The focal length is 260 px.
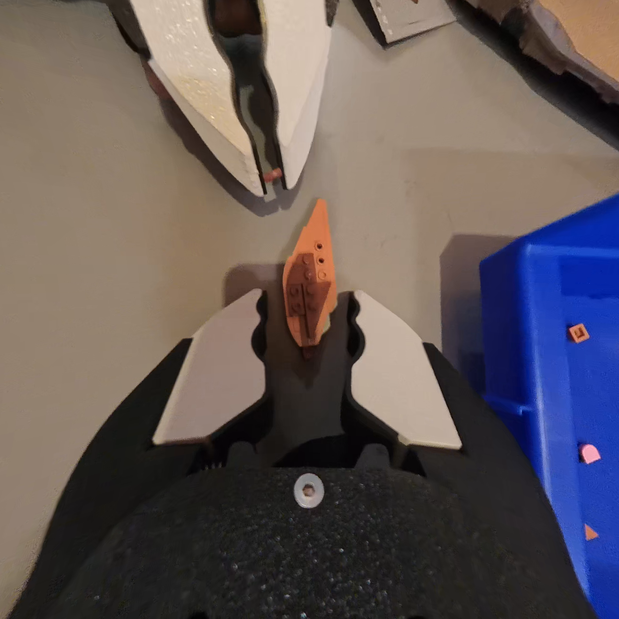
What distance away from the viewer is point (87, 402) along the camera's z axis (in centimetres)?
13.8

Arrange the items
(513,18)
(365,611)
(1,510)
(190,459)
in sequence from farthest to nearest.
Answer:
1. (513,18)
2. (1,510)
3. (190,459)
4. (365,611)

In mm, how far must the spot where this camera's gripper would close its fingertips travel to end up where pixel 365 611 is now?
119

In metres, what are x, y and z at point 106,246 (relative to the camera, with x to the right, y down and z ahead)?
(-0.117, -0.036, 0.150)

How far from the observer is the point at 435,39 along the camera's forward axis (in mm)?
170

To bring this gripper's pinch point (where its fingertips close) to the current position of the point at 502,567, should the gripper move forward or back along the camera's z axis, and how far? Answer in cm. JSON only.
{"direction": "back", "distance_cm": 10.3}

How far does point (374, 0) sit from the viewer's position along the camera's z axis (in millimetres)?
160

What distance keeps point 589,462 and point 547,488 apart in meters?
0.076

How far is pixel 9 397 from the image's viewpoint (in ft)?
0.451

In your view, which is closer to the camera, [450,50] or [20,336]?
[20,336]

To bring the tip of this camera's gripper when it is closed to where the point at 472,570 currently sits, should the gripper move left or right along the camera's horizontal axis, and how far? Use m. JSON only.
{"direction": "right", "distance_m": 0.026}

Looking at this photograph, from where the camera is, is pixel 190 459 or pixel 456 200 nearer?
pixel 190 459

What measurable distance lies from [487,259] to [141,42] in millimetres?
155

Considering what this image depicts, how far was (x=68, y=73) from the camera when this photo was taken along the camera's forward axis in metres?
0.164

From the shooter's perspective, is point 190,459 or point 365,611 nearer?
point 365,611

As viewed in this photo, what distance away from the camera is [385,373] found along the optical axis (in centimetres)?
8.1

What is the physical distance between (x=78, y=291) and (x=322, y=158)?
161 mm

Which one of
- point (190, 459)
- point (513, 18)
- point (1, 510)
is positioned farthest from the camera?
point (513, 18)

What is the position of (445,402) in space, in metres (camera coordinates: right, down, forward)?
(0.038, 0.026, 0.072)

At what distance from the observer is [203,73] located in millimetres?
92

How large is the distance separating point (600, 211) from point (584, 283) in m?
0.068

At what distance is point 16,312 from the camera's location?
0.144 metres

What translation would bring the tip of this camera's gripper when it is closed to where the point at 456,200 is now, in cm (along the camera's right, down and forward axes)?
(8.9, -5.7, 1.2)

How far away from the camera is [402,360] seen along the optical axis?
0.282 feet

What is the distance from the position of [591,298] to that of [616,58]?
15.7 centimetres

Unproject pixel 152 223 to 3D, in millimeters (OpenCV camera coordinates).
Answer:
(-92, -50, 152)

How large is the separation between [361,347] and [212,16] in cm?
12.7
